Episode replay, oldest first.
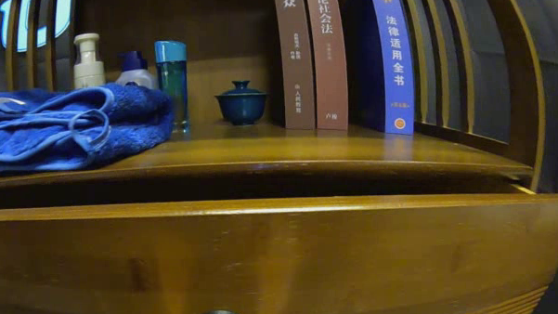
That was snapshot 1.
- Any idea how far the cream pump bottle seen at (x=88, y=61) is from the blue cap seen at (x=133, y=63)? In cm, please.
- 6.4 cm.
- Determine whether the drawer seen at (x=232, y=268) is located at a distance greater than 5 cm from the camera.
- Yes.
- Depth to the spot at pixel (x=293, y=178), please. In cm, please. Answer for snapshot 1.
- 17.5 cm.
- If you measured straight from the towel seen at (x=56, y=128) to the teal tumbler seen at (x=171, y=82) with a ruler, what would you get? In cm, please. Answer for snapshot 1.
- 21.5 cm.
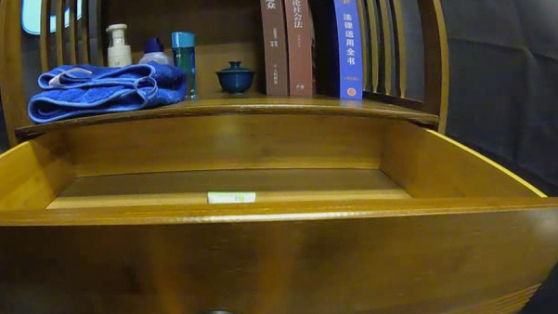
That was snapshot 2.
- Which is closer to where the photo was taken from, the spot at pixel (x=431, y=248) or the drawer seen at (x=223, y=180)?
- The spot at pixel (x=431, y=248).
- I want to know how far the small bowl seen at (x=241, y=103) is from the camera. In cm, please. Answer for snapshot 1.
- 39.3 cm.
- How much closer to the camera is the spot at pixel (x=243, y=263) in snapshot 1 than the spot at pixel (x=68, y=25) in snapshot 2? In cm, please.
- 29.4 cm.
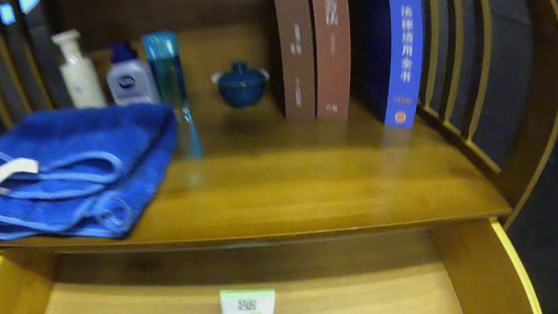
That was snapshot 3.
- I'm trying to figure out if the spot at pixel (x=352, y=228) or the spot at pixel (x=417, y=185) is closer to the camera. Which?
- The spot at pixel (x=352, y=228).
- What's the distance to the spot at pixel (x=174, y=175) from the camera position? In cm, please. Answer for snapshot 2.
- 40.7 cm.
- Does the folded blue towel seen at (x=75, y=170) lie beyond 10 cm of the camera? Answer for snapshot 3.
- Yes.
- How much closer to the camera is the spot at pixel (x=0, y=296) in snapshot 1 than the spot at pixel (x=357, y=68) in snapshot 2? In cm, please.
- 38.7 cm.
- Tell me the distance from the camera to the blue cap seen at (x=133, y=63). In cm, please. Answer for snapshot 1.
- 37.3 cm.
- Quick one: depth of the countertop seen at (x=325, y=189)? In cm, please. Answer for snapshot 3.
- 25.7 cm.
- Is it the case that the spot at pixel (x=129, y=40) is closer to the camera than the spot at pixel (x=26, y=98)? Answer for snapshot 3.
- No.
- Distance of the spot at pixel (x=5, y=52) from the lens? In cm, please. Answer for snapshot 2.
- 24.0 cm.
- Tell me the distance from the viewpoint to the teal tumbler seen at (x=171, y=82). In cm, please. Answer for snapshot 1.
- 36.4 cm.
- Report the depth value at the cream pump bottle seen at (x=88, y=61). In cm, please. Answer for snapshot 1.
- 34.3 cm.
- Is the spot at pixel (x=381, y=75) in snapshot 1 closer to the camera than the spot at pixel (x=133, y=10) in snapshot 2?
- Yes.
